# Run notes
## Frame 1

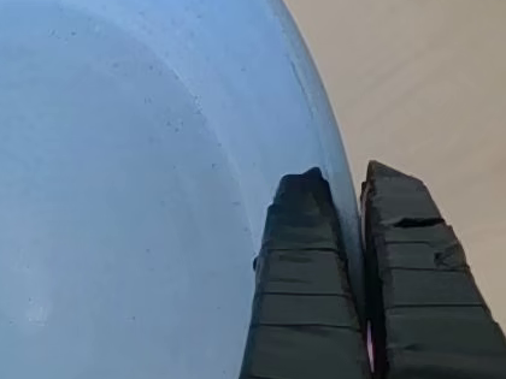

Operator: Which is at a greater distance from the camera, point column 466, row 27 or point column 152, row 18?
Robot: point column 466, row 27
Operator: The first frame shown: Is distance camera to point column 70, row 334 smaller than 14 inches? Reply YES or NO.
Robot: YES
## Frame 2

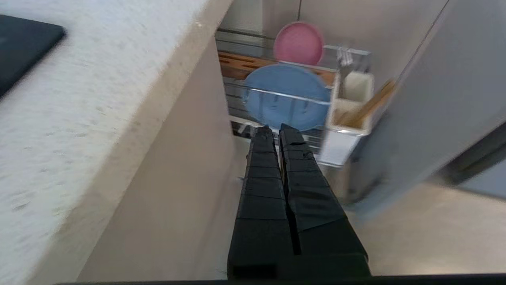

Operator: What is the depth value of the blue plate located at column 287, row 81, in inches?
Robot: 21.7
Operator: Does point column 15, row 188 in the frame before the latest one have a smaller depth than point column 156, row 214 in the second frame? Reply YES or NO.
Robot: YES
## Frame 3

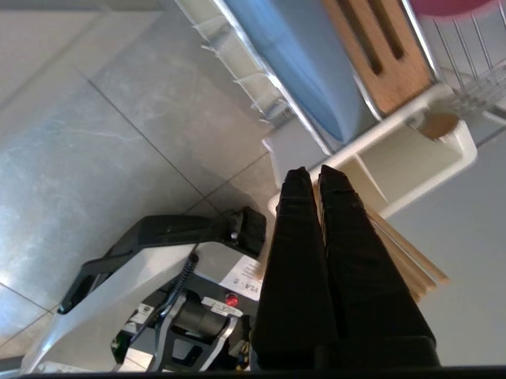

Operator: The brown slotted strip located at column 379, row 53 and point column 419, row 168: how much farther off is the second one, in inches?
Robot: 1.8
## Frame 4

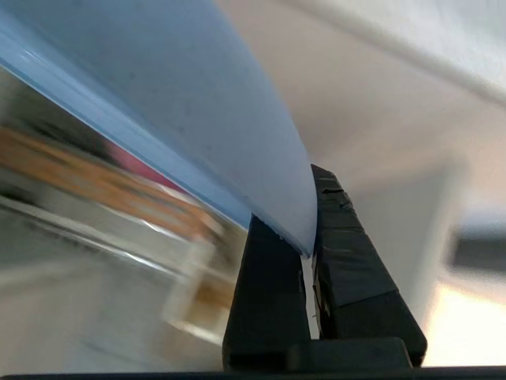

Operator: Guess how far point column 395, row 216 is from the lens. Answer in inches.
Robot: 15.8
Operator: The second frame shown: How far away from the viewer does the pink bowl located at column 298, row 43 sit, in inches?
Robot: 24.2
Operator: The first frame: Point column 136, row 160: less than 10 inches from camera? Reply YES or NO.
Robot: YES
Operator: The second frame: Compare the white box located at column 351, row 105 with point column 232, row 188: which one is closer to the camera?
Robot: white box located at column 351, row 105
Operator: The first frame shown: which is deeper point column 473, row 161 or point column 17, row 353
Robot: point column 473, row 161
